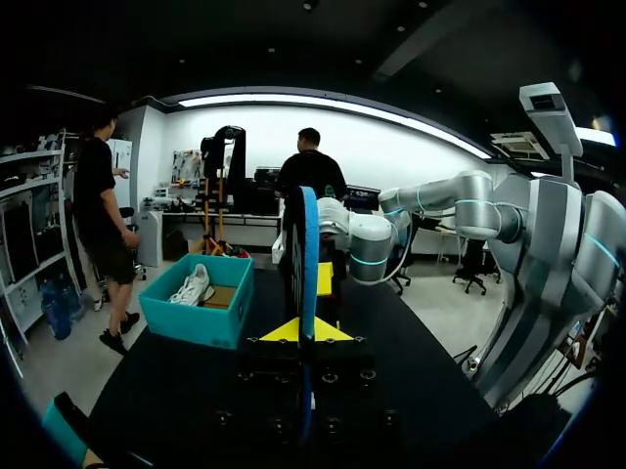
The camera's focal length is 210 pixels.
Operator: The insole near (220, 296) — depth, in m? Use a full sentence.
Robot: Looking through the camera, the insole near (220, 296) is about 0.743 metres away.
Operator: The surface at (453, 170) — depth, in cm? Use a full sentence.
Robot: The z-distance from the camera to the surface at (453, 170) is 324.1 centimetres.
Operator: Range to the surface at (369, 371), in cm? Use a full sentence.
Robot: The depth of the surface at (369, 371) is 7.0 centimetres.
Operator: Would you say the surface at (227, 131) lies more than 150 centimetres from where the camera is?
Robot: Yep.
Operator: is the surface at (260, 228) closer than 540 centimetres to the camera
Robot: Yep.
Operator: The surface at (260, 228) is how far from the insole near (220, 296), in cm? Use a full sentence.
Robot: The insole near (220, 296) and the surface at (260, 228) sit about 257.7 centimetres from each other.
